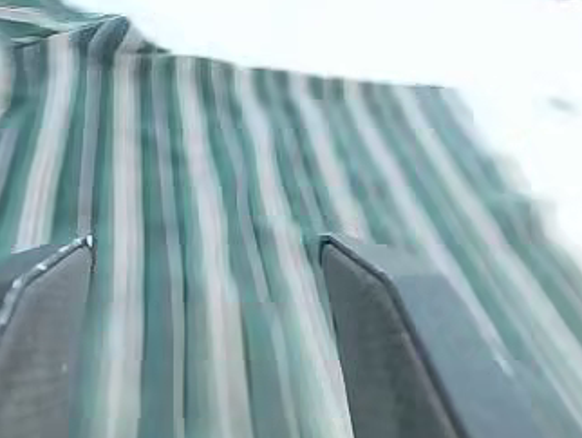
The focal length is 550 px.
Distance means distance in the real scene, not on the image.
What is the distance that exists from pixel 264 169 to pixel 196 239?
0.068 metres

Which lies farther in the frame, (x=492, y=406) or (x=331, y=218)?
(x=331, y=218)

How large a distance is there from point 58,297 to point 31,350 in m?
0.011

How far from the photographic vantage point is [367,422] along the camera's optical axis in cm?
7.9

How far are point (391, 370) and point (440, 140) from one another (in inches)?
11.67

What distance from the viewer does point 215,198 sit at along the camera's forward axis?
0.253 m

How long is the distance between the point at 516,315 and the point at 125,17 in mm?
288

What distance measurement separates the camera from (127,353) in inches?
7.05

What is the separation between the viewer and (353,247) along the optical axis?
93 millimetres

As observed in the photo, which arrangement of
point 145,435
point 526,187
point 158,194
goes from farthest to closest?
point 526,187, point 158,194, point 145,435

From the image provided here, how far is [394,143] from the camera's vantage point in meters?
0.335

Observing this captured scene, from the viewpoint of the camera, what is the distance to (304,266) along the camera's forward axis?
0.774ft

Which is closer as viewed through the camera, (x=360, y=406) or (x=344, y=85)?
(x=360, y=406)

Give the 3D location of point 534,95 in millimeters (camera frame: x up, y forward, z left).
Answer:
(88, 436, -171)

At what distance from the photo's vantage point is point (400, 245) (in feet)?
0.875

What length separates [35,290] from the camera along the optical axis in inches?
2.75

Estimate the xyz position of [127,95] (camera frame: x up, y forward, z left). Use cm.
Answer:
(6.9, 29.4, 9.0)

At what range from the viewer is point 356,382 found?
8.5 centimetres

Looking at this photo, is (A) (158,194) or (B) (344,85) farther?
(B) (344,85)

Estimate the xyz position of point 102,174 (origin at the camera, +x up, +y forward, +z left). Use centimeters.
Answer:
(2.1, 24.1, 8.6)

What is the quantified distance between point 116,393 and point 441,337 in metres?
0.130

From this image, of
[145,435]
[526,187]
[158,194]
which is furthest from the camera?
[526,187]

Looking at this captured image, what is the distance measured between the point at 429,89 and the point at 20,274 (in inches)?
14.42
